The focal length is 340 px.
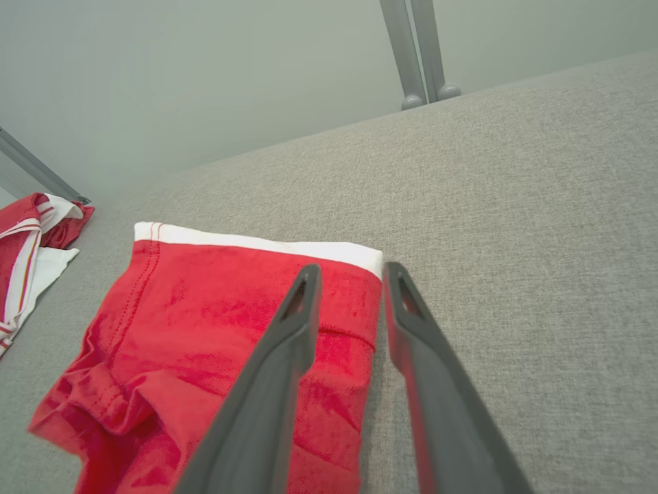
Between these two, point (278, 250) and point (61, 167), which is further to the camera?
point (61, 167)

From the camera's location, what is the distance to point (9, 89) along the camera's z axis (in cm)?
73.8

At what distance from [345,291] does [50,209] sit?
0.46 meters

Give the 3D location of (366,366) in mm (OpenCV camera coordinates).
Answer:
(18, 56, 158)

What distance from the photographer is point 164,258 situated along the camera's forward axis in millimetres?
209

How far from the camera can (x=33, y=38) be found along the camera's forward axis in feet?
2.09

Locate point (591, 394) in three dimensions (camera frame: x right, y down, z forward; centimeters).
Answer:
(10.9, 6.1, 13.4)

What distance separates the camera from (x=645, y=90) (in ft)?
0.76

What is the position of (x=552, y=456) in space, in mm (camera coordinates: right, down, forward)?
(88, 83, 127)

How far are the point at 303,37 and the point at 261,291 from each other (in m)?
0.54

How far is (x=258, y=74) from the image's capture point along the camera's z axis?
2.061ft

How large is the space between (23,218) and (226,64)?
0.41 m

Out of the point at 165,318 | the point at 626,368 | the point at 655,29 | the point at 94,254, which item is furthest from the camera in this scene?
the point at 655,29

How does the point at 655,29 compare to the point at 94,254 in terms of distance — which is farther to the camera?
the point at 655,29

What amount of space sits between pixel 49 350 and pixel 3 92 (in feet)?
2.60

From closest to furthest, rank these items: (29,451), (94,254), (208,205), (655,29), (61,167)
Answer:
(29,451) → (208,205) → (94,254) → (655,29) → (61,167)

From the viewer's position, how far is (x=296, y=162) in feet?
1.16

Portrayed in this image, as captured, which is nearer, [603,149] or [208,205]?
[603,149]

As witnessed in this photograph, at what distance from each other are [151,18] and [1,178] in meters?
0.58

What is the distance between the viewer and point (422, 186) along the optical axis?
0.813 feet

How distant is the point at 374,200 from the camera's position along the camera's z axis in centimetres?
25.7

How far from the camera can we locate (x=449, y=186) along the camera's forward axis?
0.24m

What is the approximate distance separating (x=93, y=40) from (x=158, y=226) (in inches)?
25.46
